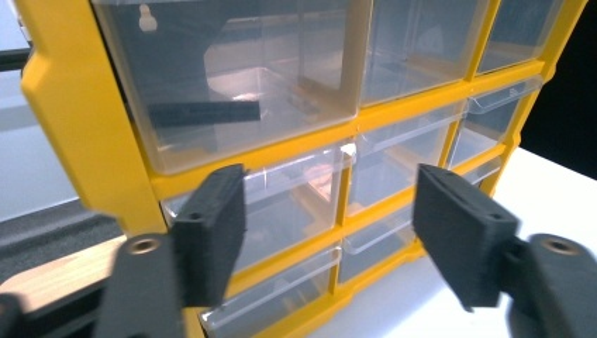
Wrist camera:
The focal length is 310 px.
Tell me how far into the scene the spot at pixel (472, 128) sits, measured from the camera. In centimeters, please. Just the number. 28.8
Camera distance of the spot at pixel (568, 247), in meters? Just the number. 0.064
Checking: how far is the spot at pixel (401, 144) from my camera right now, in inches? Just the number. 9.2
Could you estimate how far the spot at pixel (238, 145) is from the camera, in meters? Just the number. 0.148
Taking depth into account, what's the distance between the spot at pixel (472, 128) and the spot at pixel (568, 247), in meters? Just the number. 0.254
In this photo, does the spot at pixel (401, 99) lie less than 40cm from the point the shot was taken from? yes
